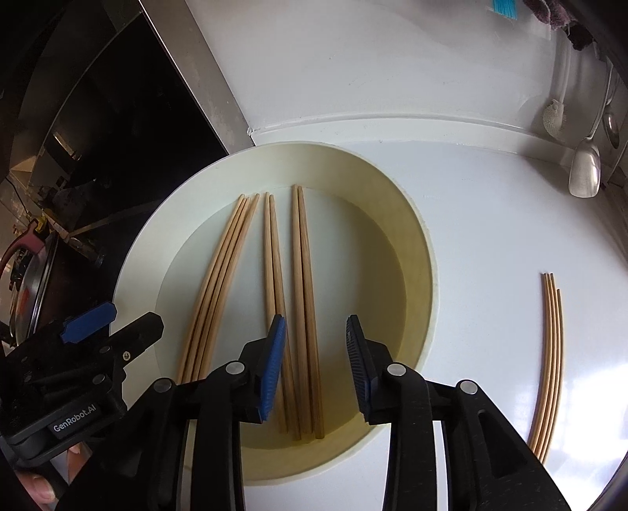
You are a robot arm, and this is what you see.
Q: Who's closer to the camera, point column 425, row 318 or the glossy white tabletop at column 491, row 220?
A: point column 425, row 318
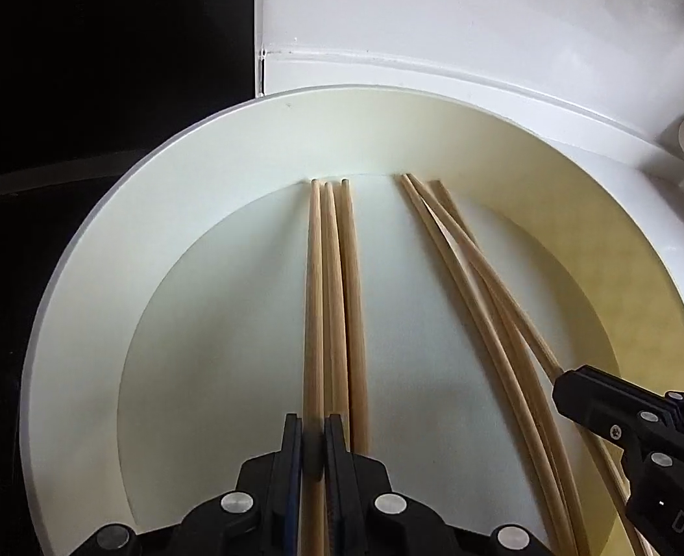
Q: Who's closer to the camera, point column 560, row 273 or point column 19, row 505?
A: point column 19, row 505
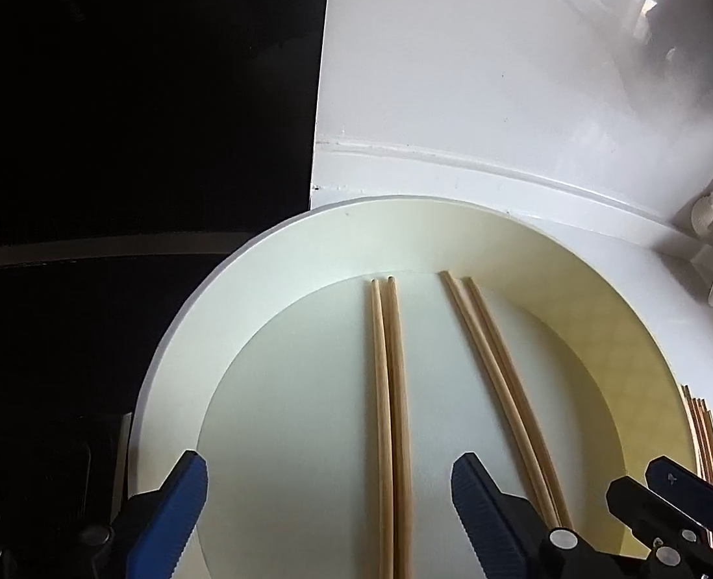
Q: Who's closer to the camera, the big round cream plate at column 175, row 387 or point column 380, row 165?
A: big round cream plate at column 175, row 387
